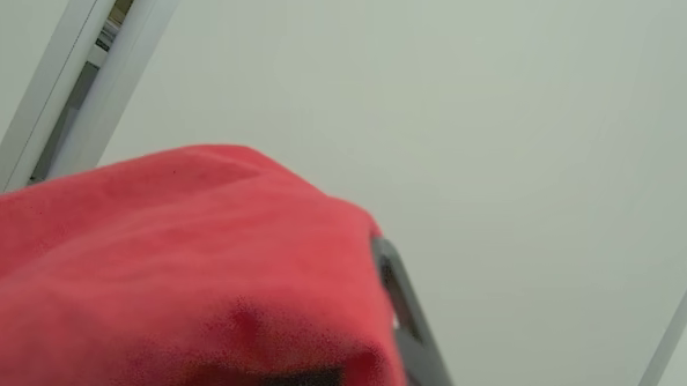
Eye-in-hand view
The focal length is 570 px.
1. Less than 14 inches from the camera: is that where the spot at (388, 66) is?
No.
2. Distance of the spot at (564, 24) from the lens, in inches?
Roughly 29.9 inches.
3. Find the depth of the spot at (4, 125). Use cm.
Roughly 50.1 centimeters.
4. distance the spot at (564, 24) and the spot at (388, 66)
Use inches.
Roughly 10.9 inches.
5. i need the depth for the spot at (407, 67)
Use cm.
Roughly 66.9 centimeters.
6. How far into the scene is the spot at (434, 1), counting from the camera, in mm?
Roughly 662 millimeters.
